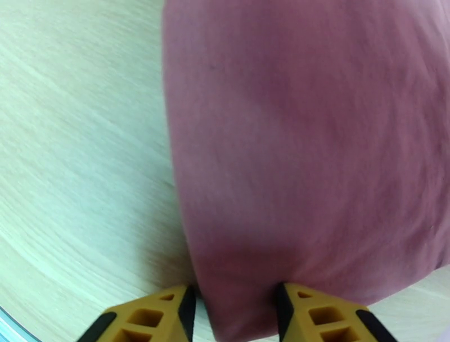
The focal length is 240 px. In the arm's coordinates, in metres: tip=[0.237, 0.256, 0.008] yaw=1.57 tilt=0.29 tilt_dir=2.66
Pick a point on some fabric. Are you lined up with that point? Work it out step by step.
Fabric: at (308, 106)
Spot straight below the gripper: (237, 294)
Offset right in the picture: about 0.025 m
Offset up in the picture: about 0.074 m
Picture right, in the arm's axes = (cos(yaw), sin(yaw)) = (cos(1.57), sin(1.57)) = (0.001, 1.000)
Picture up, in the arm's axes = (-sin(yaw), cos(yaw)) = (-1.000, 0.001)
Move = offset right * picture right + offset up * picture up = 0.025 * (0.001, 1.000) + 0.074 * (-1.000, 0.001) = (-0.074, 0.025) m
Target = tip + move = (0.237, 0.256) + (-0.074, 0.025) = (0.163, 0.281) m
Length of the move = sqrt((-0.074)^2 + 0.025^2) = 0.078 m
Lined up (within 0.02 m)? 0.078 >= 0.02, so no
